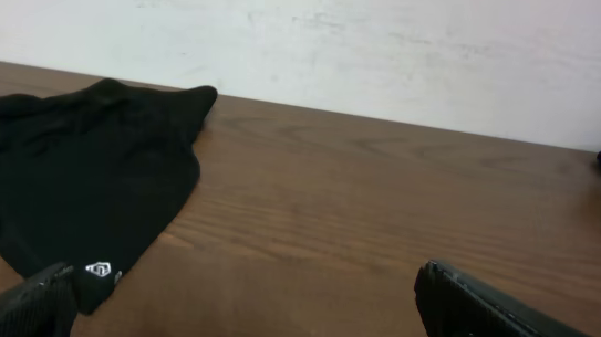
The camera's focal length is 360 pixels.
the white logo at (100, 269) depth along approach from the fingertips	0.14m
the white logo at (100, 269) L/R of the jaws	left
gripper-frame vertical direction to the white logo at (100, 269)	down
